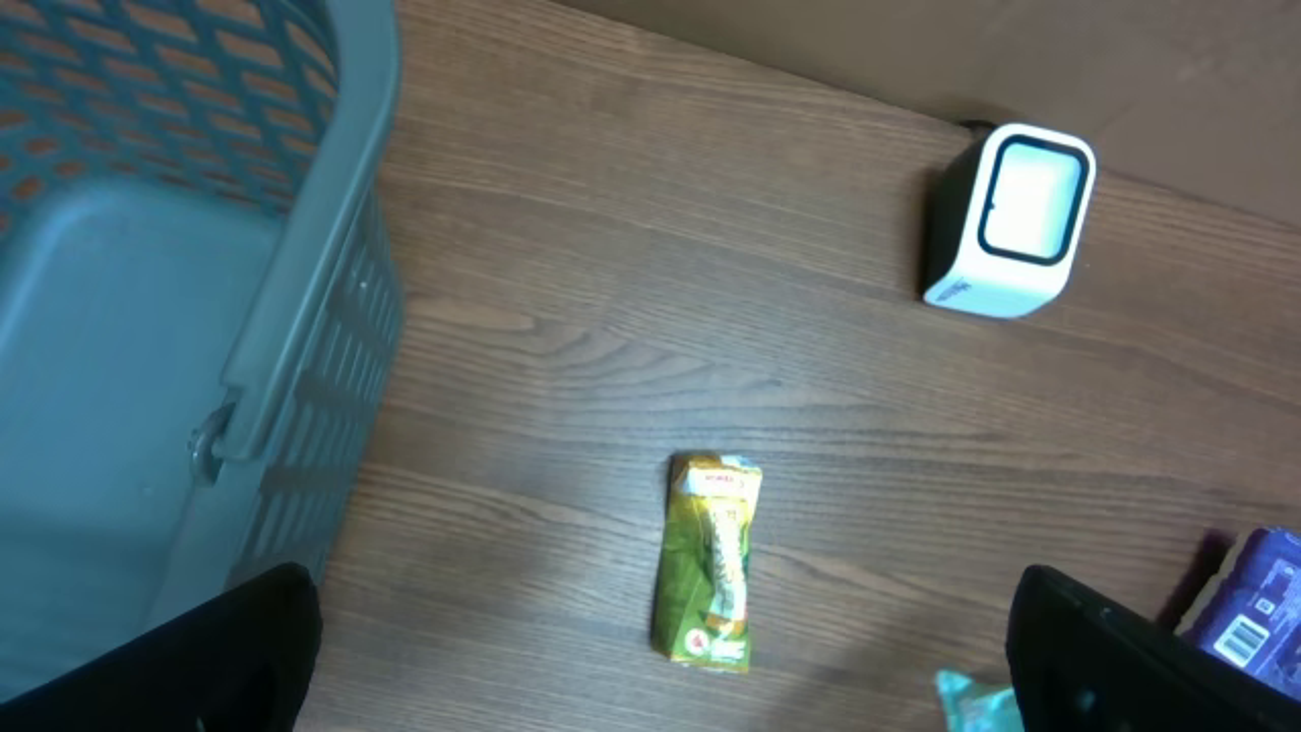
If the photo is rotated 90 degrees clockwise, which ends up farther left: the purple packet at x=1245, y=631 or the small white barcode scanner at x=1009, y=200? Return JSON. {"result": "the purple packet"}
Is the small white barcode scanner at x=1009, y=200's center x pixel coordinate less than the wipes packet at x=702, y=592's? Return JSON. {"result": "no"}
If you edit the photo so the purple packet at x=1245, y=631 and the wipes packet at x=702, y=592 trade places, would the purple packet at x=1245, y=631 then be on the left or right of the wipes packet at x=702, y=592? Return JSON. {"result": "left"}
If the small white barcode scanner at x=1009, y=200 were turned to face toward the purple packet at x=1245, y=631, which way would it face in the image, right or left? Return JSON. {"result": "right"}
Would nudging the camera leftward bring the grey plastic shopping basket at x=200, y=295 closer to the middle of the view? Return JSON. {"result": "yes"}
